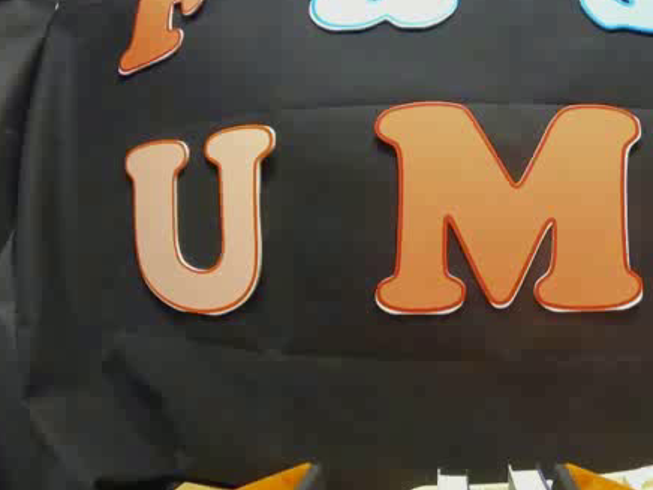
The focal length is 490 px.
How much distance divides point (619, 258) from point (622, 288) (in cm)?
5.0

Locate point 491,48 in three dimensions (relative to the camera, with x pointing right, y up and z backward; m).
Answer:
(0.234, 0.340, -0.635)

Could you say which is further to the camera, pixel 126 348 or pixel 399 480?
pixel 126 348

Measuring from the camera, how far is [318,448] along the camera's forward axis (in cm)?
72.7

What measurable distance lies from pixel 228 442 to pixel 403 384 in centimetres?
35.1

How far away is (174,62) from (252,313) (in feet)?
1.66

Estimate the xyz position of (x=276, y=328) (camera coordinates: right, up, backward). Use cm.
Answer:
(-7.9, -14.3, -71.7)

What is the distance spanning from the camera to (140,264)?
79.8cm

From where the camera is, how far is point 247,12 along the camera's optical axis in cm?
73.5

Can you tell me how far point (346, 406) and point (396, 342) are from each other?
0.15 m

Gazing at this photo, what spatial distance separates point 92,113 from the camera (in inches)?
32.38

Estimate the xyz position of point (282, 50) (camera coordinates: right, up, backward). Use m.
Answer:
(-0.085, 0.352, -0.715)

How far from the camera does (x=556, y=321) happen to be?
0.61 m

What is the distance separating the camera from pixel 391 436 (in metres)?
0.69

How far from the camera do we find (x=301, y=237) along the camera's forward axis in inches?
27.41

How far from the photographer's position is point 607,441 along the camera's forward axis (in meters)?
0.60

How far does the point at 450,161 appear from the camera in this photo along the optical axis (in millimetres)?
634

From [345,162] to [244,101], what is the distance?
207 mm

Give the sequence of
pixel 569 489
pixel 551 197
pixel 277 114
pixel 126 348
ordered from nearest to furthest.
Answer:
1. pixel 569 489
2. pixel 551 197
3. pixel 277 114
4. pixel 126 348

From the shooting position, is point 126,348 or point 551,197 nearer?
point 551,197

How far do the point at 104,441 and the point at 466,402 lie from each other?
0.68 meters

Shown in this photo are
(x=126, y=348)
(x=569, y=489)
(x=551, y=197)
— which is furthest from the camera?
(x=126, y=348)
